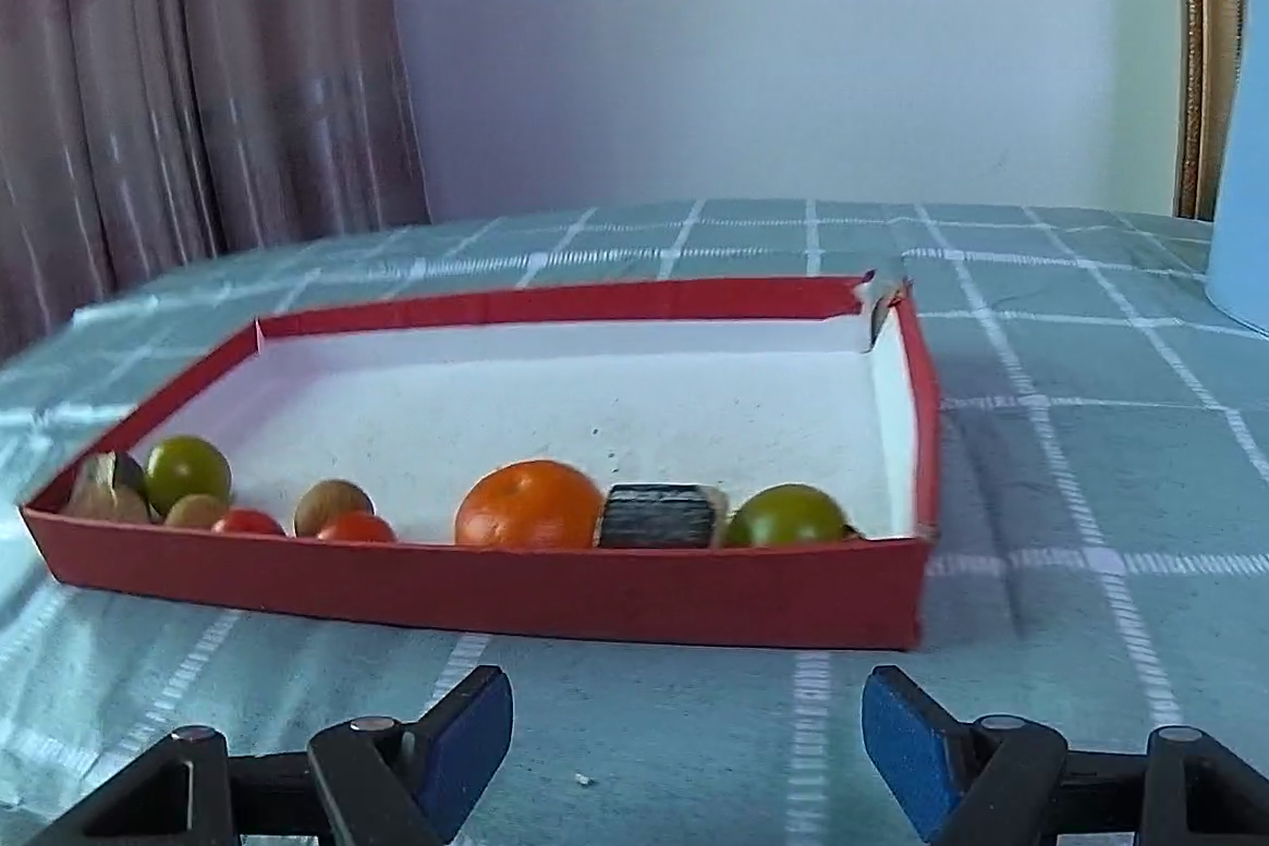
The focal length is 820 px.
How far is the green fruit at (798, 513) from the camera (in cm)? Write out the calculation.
Real size ~ 2.7 cm
Edge pixels: (733, 517), (842, 511)
Size in pixels = sqrt((842 - 733)**2 + (517 - 511)**2) = 109 px
Depth = focal length * real size / size in pixels = 820 * 2.7 / 109 = 20.3 cm
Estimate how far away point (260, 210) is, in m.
1.01
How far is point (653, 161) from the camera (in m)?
1.17
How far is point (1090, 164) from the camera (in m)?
0.93
